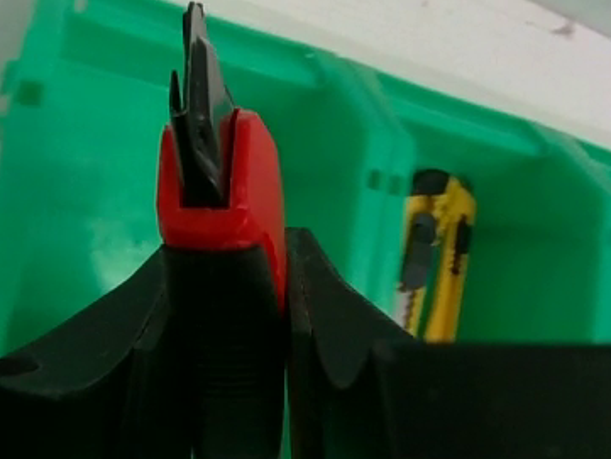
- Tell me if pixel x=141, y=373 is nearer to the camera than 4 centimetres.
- Nope.
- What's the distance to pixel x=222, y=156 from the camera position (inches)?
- 3.6 inches.
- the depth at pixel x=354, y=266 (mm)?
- 218 millimetres.
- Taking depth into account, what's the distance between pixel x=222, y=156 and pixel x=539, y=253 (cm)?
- 24.2 centimetres.
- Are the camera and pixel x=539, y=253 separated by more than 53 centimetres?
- Nope.
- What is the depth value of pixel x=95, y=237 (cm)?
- 24.8 centimetres.
